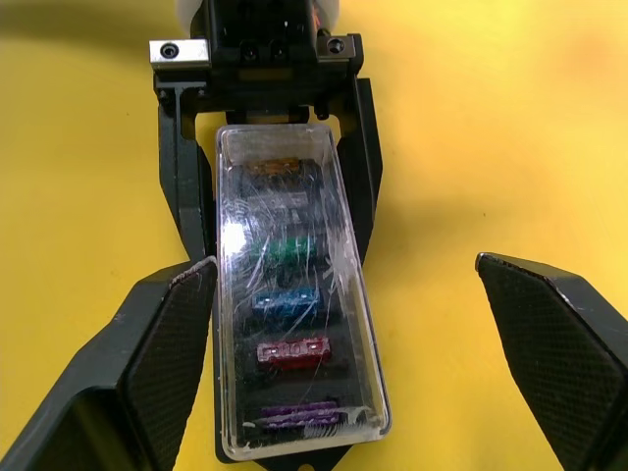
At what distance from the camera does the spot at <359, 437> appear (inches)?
3.8
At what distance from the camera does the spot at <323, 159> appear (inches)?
5.4
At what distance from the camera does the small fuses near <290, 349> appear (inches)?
4.3
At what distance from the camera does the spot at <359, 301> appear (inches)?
4.5
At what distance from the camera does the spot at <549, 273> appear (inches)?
3.1
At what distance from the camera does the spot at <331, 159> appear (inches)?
5.4
